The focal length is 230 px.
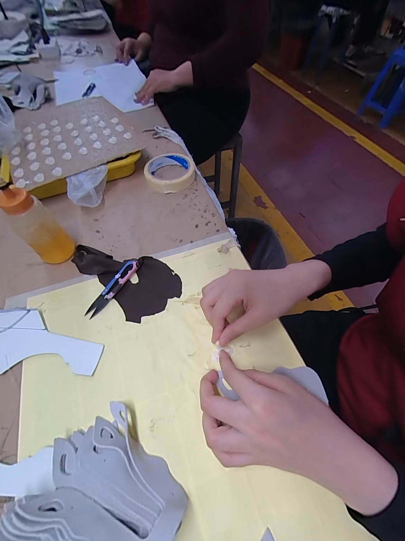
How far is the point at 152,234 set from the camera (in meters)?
0.386

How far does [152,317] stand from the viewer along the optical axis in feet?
1.018

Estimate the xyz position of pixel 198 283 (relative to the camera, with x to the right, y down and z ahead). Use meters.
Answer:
(-0.005, 0.019, 0.337)

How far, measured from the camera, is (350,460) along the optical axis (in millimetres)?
191

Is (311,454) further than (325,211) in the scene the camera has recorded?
No

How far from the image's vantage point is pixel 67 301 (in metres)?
0.327

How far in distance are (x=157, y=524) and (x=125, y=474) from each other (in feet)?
0.144

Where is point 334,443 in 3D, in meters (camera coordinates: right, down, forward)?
(0.110, 0.143, 0.195)

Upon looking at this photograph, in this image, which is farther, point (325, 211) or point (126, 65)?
point (325, 211)

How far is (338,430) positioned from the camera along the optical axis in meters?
0.201

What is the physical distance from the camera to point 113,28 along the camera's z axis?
3.987 ft

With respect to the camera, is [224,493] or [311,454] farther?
[224,493]

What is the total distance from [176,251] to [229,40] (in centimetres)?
75.0

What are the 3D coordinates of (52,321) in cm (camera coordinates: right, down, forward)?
(-19.7, 6.7, 30.9)

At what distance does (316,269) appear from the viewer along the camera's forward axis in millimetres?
294

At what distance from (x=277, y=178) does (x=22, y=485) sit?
179.5 centimetres

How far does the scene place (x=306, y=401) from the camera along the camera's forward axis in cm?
21.4

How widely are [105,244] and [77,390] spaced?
0.212m

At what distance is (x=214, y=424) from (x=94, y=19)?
1.737 m

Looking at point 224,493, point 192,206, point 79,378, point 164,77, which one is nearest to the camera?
point 224,493

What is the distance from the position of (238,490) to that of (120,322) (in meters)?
0.215

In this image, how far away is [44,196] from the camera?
0.427 meters

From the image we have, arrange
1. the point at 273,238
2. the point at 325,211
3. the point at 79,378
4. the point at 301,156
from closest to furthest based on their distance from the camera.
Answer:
the point at 79,378
the point at 273,238
the point at 325,211
the point at 301,156
